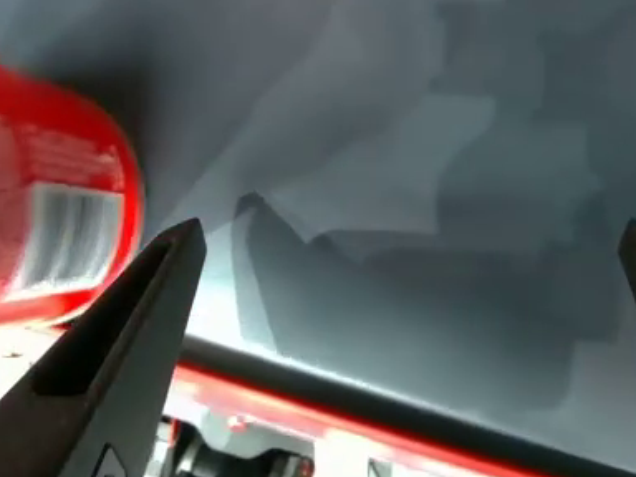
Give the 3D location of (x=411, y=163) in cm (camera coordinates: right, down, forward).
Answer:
(2.6, -2.1, 15.0)

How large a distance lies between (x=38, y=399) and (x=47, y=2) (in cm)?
13.2

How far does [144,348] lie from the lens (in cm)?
9.6

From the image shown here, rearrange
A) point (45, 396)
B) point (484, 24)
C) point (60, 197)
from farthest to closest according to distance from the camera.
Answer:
point (484, 24), point (60, 197), point (45, 396)

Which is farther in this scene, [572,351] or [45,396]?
[572,351]

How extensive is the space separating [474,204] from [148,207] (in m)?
0.092

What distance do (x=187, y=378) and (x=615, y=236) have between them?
0.127 meters

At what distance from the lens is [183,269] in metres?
0.116

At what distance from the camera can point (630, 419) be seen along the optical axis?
0.463ft

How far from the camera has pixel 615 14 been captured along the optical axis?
0.146 metres

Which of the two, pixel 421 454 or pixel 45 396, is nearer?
pixel 45 396

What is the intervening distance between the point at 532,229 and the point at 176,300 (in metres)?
0.095

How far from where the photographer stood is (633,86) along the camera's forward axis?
14.4 centimetres

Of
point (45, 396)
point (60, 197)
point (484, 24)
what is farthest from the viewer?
point (484, 24)

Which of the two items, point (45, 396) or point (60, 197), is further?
point (60, 197)

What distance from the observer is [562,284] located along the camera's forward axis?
0.144m

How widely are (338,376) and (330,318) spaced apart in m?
0.016

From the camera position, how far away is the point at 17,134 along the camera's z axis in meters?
0.113

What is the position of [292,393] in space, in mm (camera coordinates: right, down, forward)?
(-7, 44, 153)

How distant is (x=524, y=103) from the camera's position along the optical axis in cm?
14.8

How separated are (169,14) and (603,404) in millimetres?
163

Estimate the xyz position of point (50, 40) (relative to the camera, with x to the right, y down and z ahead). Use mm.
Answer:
(-76, -57, 165)

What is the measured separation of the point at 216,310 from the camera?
0.156 m
